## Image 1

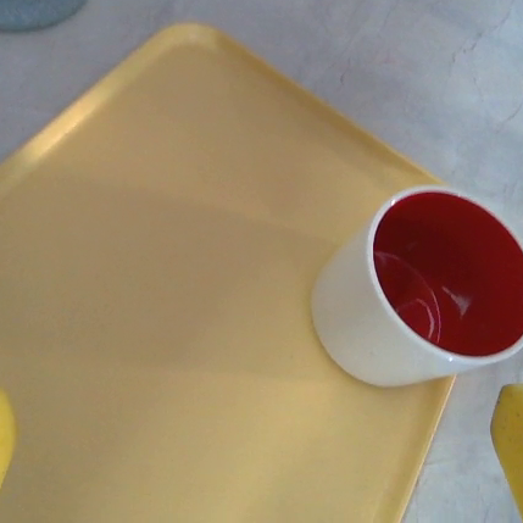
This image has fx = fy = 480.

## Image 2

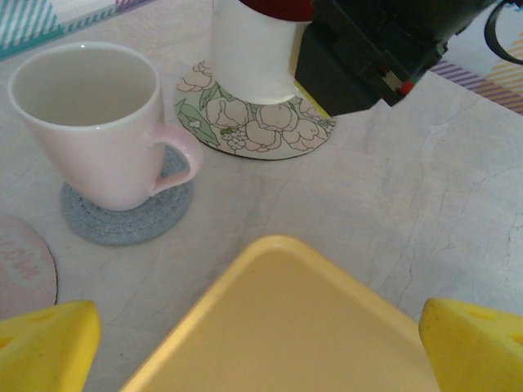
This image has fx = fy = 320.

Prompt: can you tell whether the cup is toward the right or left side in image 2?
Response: left

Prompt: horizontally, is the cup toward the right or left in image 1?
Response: right

